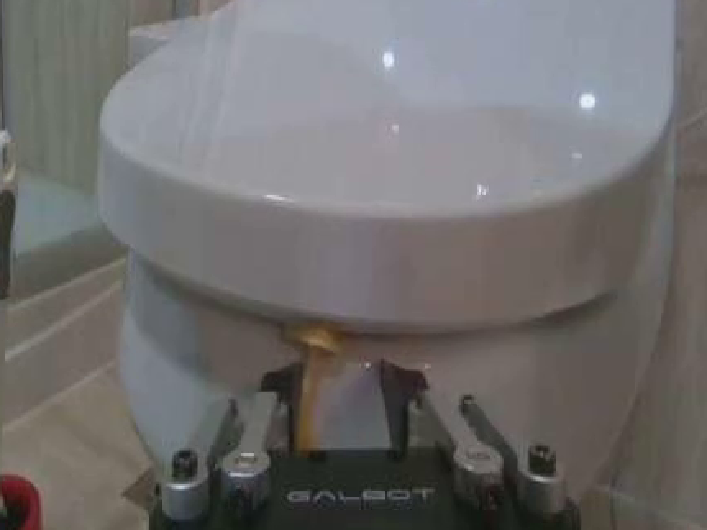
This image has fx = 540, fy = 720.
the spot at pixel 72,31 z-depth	84.2cm
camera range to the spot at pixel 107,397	82.7cm
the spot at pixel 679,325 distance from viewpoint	75.7cm
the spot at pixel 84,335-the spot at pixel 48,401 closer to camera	the spot at pixel 48,401
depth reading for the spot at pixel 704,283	73.2cm
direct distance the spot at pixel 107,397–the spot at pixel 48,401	8.7cm
